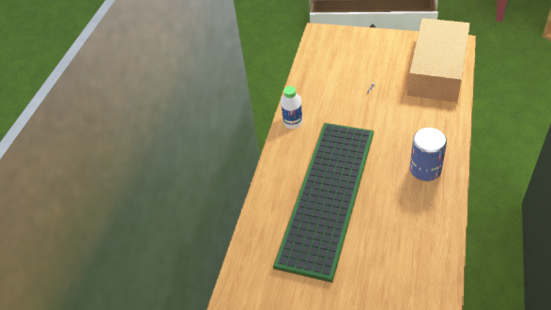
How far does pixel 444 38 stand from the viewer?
1.58 metres

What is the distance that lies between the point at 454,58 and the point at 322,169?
0.47m

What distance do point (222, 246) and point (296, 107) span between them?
773 millimetres

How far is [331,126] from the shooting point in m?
1.50

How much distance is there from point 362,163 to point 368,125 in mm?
142

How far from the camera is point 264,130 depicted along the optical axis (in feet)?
8.51

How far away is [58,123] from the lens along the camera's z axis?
1034 mm

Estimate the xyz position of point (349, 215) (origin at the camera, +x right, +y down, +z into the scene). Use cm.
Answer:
(16.5, 13.5, 131.7)

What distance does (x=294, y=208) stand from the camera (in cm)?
134.5

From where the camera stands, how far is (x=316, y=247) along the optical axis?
4.166 feet

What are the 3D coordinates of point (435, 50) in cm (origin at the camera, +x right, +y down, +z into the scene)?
(42.3, -27.8, 155.6)

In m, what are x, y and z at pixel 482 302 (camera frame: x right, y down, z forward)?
(0.691, 0.492, 1.979)

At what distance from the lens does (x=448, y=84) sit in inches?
58.95

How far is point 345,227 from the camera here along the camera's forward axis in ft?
4.25

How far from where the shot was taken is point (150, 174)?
1423 millimetres

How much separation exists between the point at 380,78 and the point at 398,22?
4.407 feet

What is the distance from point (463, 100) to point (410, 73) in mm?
161
